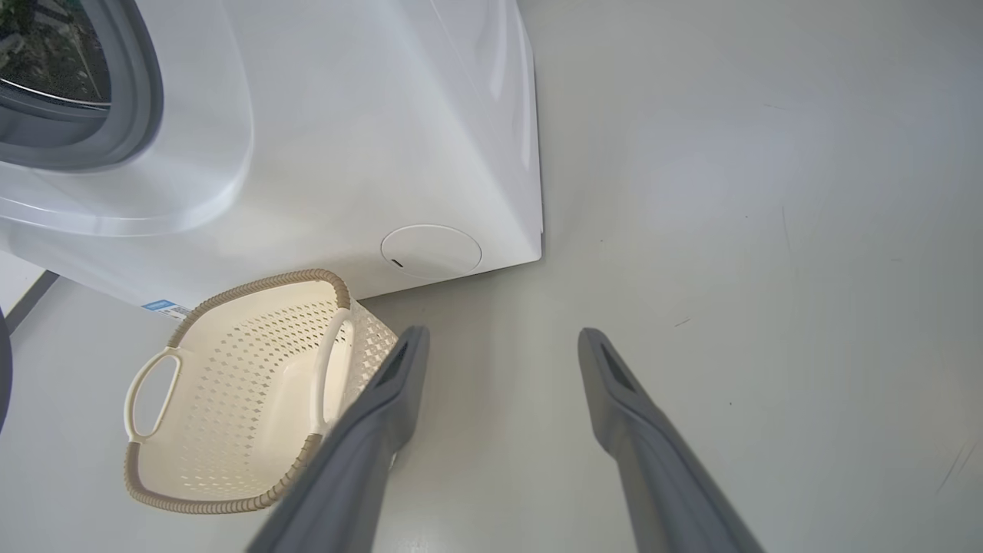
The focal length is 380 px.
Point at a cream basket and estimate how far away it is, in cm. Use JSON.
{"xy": [278, 348], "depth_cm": 49.8}
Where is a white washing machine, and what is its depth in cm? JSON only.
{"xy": [261, 139], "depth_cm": 25.8}
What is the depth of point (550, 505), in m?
0.30
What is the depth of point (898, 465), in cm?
22.9
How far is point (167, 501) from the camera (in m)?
0.34
